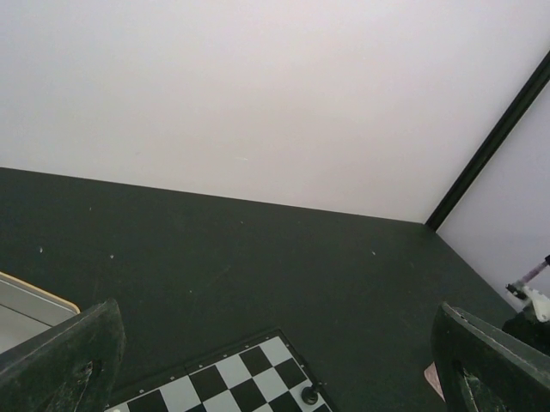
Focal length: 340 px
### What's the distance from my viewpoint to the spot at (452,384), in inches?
3.3 in.

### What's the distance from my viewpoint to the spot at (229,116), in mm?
633 mm.

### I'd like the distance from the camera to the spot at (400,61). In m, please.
0.671 m.

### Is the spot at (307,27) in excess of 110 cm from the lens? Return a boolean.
False

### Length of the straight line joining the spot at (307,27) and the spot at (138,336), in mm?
543 mm.

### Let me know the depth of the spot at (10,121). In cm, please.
52.8 cm.

